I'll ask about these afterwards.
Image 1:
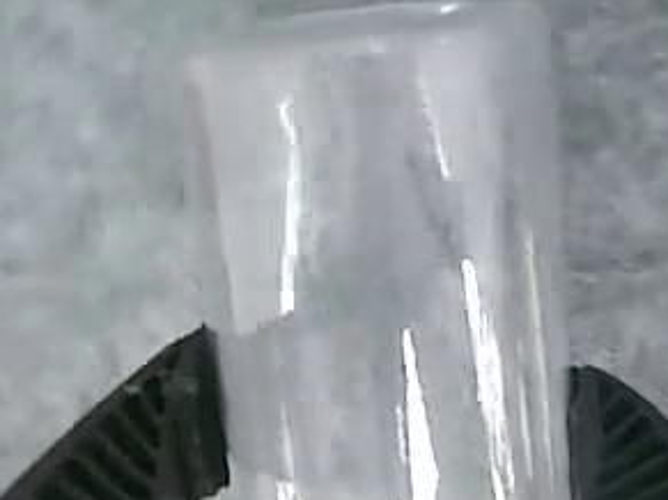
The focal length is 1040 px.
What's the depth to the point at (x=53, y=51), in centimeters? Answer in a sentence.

Measured from the camera, the point at (x=53, y=51) is 17.5 cm away.

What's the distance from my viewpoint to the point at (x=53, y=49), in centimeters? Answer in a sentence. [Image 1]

Measured from the camera, the point at (x=53, y=49) is 17.4 cm away.

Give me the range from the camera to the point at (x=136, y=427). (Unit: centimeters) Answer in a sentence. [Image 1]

From the look of it, the point at (x=136, y=427) is 11.6 cm from the camera.

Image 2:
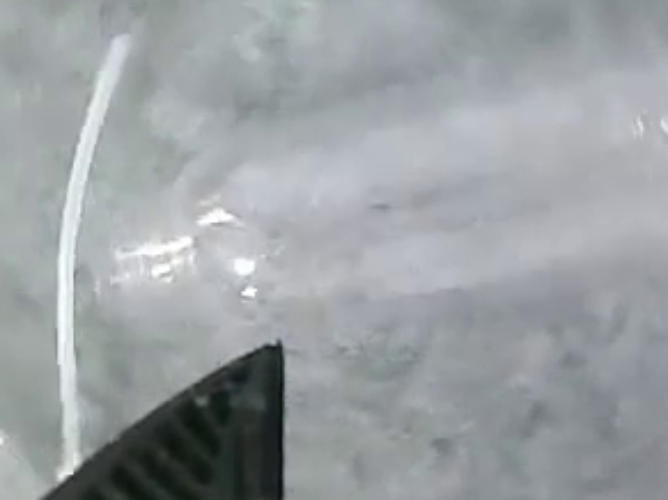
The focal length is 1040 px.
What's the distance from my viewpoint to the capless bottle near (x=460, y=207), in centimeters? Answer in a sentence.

The distance from the camera to the capless bottle near (x=460, y=207) is 21.4 cm.

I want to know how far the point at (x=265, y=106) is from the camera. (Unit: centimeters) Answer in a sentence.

In camera coordinates, the point at (x=265, y=106) has a depth of 20.9 cm.

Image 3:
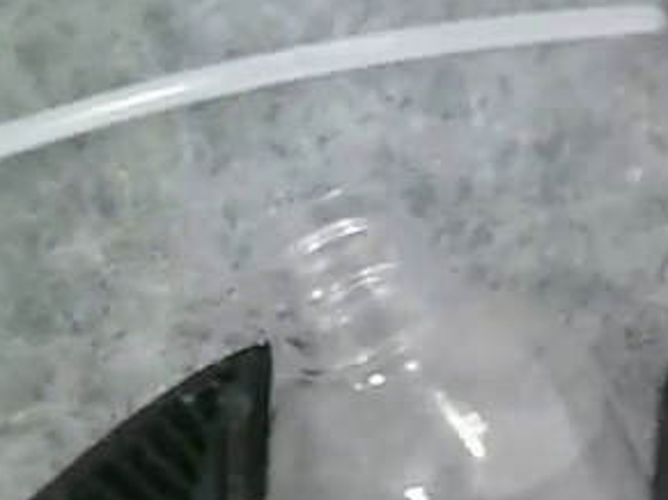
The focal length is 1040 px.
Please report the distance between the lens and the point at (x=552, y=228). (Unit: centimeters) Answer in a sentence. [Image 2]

The point at (x=552, y=228) has a depth from the camera of 21.5 cm.

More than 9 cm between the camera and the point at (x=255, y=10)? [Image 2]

Yep.

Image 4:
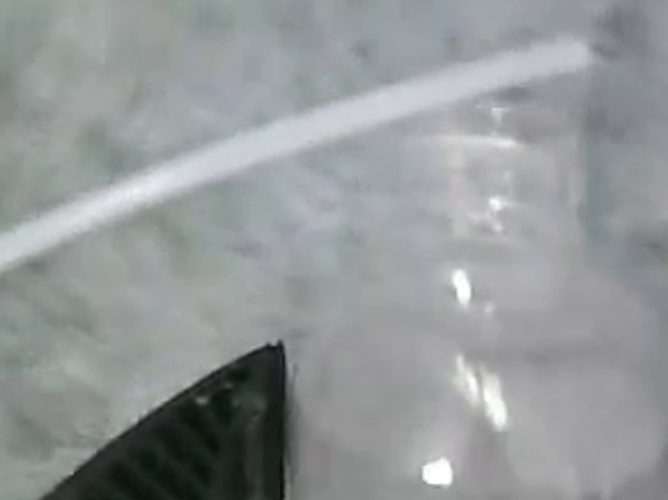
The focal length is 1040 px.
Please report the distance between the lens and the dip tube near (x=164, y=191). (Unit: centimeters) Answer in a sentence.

The camera is separated from the dip tube near (x=164, y=191) by 11.8 cm.

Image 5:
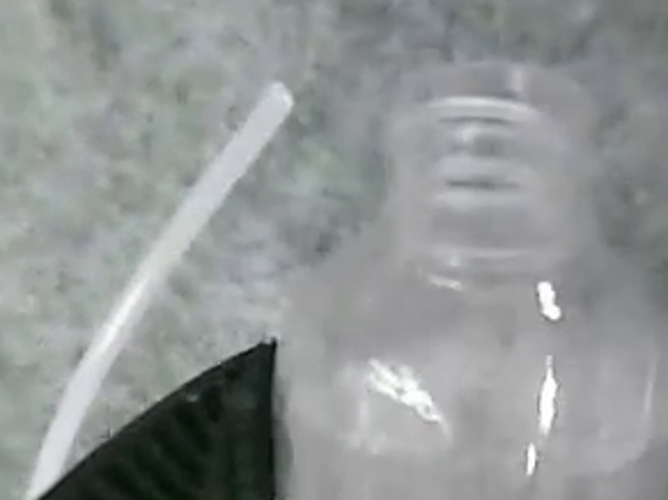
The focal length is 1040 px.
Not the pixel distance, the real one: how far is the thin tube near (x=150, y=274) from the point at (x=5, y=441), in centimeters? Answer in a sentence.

The actual distance between the thin tube near (x=150, y=274) and the point at (x=5, y=441) is close to 3.5 cm.

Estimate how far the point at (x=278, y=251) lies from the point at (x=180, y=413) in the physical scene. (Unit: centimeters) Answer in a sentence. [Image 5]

A string stretched from the point at (x=180, y=413) to the point at (x=278, y=251) would measure 2.2 cm.

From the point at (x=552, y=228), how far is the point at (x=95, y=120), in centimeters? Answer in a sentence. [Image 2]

Measured in 3D, the distance from the point at (x=552, y=228) to the point at (x=95, y=120) is 9.6 cm.

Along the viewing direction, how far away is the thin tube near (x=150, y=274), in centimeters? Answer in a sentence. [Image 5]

Relative to the camera, the thin tube near (x=150, y=274) sits at a depth of 12.6 cm.

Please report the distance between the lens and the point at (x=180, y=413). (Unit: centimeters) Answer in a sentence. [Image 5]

The distance from the camera to the point at (x=180, y=413) is 12.0 cm.

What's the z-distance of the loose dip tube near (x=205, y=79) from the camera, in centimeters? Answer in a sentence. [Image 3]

Seen from the camera, the loose dip tube near (x=205, y=79) lies at a depth of 11.8 cm.

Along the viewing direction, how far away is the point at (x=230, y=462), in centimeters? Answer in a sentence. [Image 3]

The z-distance from the camera to the point at (x=230, y=462) is 11.9 cm.

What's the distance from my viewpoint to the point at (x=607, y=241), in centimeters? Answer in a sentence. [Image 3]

Relative to the camera, the point at (x=607, y=241) sits at a depth of 13.4 cm.

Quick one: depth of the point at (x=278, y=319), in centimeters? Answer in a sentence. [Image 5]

The depth of the point at (x=278, y=319) is 12.3 cm.

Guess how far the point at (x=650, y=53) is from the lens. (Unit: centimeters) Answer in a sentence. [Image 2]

The point at (x=650, y=53) lies at roughly 20.4 cm from the camera.

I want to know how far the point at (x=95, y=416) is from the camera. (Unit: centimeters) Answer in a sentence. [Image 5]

The point at (x=95, y=416) has a depth from the camera of 13.9 cm.

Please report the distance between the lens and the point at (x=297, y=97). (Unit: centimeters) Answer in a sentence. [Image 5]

From the look of it, the point at (x=297, y=97) is 11.2 cm from the camera.

